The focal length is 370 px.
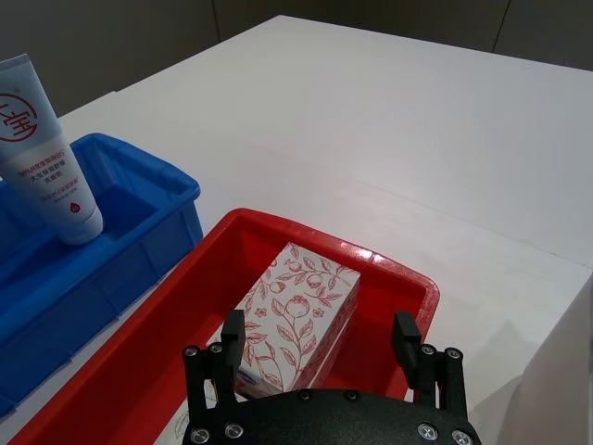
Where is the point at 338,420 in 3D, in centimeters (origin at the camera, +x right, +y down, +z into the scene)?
(1.2, 5.7, 10.6)

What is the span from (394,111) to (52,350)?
535mm

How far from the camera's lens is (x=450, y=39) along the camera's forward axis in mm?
3378

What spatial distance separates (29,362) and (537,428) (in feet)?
1.20

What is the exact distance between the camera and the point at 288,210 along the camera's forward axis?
0.44 m

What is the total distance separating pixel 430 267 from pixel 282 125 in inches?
12.46

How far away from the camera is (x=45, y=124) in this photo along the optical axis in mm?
313

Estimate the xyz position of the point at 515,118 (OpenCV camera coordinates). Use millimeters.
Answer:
(333, -163, 552)

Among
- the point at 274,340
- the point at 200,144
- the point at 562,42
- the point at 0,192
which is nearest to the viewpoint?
the point at 274,340

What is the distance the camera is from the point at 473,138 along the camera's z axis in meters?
0.52

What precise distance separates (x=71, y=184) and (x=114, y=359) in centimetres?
18.3

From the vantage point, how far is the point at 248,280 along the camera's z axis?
0.36 m

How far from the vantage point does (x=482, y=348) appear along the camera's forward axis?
0.32 metres

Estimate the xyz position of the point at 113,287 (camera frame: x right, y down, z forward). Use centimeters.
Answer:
(-16.4, 5.6, 32.2)

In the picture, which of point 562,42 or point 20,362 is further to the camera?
point 562,42

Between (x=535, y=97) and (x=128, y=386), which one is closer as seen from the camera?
(x=128, y=386)

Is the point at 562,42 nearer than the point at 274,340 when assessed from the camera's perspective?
No

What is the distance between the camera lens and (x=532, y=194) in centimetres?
45.6

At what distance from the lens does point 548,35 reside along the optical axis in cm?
294.9

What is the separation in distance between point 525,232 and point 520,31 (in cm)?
347.8

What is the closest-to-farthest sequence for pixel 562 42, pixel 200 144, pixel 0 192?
1. pixel 0 192
2. pixel 200 144
3. pixel 562 42

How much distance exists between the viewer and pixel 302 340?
0.23 m

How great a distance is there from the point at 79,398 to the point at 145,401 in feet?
0.20
